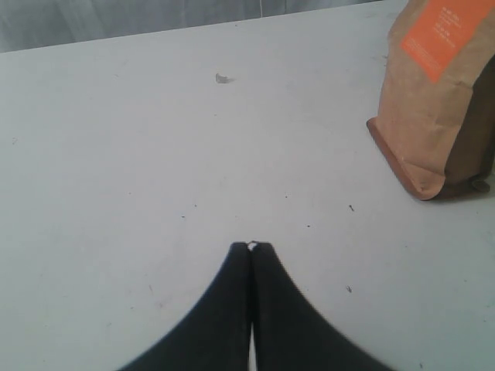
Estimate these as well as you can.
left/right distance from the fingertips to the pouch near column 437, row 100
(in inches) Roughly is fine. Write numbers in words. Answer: five inches right
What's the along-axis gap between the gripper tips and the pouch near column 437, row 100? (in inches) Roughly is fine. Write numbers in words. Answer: seven inches
